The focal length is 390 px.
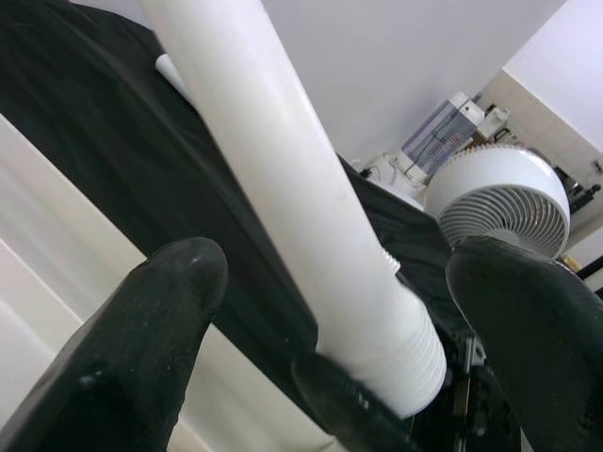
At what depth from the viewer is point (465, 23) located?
0.851m

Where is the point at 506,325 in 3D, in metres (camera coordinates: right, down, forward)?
(0.042, 0.021, 0.081)

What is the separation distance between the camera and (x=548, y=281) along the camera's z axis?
7.0 cm

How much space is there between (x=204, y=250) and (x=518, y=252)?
7.0 centimetres

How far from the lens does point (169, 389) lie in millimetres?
65

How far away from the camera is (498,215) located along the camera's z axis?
0.732m

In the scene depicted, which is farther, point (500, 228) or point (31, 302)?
point (500, 228)

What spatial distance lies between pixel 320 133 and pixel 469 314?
58 mm

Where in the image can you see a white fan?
(499, 198)

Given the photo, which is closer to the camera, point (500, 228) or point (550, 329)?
point (550, 329)

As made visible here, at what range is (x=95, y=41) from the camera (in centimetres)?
39.4

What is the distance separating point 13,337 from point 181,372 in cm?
13.9

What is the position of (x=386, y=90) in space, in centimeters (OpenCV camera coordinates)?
(17.8, -30.0, 86.8)

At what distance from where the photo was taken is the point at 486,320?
8.8cm

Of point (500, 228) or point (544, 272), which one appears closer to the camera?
point (544, 272)

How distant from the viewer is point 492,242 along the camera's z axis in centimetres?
9.3

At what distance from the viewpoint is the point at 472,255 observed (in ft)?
0.298
